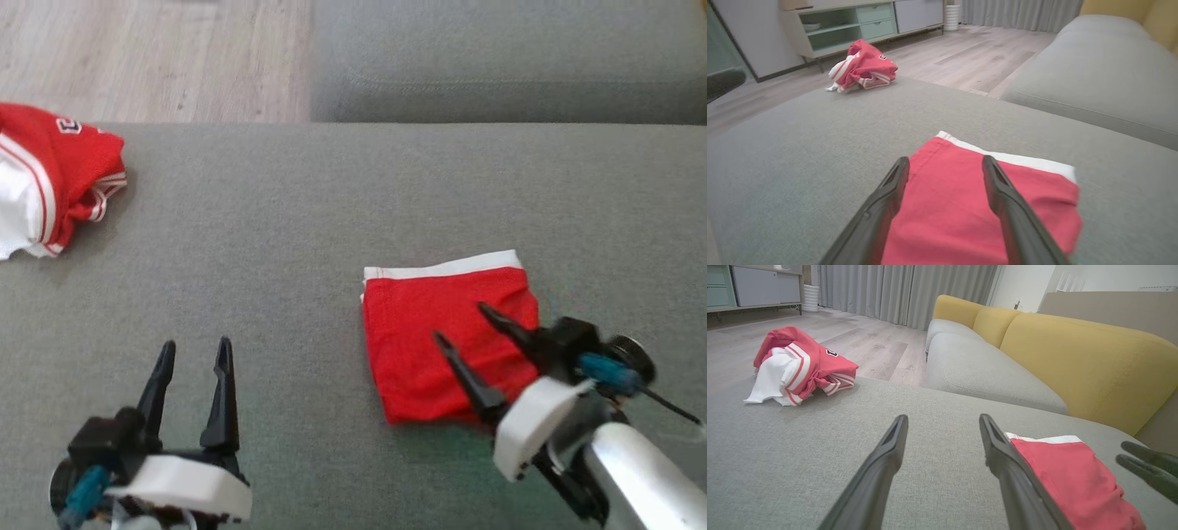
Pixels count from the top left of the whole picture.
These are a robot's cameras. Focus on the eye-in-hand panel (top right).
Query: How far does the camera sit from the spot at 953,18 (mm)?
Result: Maybe 2897 mm.
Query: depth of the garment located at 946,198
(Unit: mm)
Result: It's roughly 162 mm from the lens.
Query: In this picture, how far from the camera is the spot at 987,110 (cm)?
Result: Close to 35.0 cm.
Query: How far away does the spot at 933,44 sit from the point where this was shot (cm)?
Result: It's roughly 238.4 cm from the lens.
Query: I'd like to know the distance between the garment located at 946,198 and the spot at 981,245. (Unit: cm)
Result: Looks like 4.8 cm.
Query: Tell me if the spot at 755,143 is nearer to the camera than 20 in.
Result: Yep.
